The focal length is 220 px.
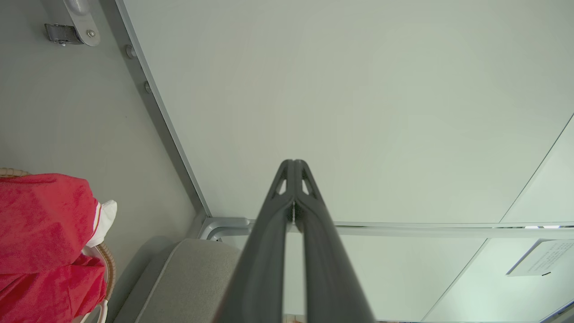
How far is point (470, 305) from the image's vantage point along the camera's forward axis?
1175 millimetres

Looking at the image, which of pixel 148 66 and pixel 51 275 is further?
pixel 148 66

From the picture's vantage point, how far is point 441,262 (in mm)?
960

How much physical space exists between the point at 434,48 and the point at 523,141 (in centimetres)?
38.6

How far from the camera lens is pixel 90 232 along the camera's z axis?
0.318 metres

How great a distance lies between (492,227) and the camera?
30.67 inches

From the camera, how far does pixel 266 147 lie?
68.4cm

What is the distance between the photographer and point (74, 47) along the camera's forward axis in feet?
1.459

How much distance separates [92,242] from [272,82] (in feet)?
1.577

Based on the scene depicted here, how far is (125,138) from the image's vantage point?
585mm

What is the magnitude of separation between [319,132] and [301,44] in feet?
0.778

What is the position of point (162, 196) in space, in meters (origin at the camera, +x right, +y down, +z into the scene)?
(-0.422, 0.141, 0.727)

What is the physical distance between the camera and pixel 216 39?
509 mm

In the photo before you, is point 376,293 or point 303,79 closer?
point 303,79

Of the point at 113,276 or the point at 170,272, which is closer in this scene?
the point at 113,276

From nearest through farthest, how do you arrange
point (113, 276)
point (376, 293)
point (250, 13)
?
point (113, 276) < point (250, 13) < point (376, 293)

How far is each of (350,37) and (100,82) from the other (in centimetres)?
59.6

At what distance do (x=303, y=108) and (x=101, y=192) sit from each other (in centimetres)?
54.3

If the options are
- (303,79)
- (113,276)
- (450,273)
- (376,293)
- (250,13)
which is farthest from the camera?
(376,293)

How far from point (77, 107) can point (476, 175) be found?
1.060 meters

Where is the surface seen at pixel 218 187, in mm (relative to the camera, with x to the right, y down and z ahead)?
(-261, 125, 817)

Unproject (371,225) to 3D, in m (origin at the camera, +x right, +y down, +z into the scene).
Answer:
(0.329, 0.283, 0.864)

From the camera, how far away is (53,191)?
26.6 cm
